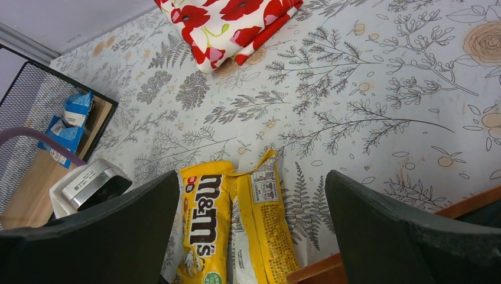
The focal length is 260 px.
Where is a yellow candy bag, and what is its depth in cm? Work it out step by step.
Position in the image: (205, 193)
Opposite edges: (182, 221), (229, 224)
Apparent size = √((229 - 182)² + (224 - 221)²) = 47 px
Actual size ≈ 4.6 cm
Depth = focal length × actual size / apparent size = 260 × 4.6 / 47 = 25.4 cm
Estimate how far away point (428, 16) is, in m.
0.225
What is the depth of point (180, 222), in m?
0.282
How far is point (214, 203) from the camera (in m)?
0.245
